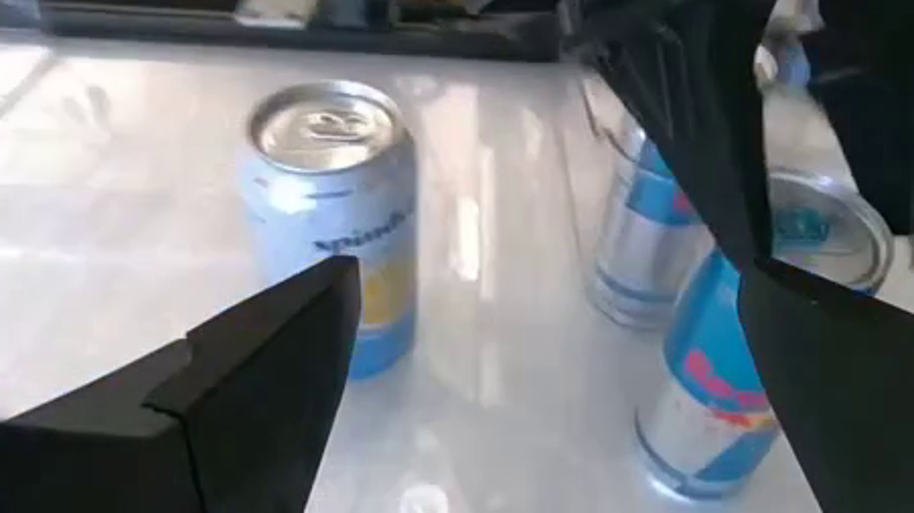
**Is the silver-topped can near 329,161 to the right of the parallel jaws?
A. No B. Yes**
A

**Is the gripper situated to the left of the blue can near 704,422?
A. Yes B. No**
A

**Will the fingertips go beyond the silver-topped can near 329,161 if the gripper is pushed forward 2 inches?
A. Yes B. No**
B

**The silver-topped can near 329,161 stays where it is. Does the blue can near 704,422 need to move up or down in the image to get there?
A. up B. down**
A

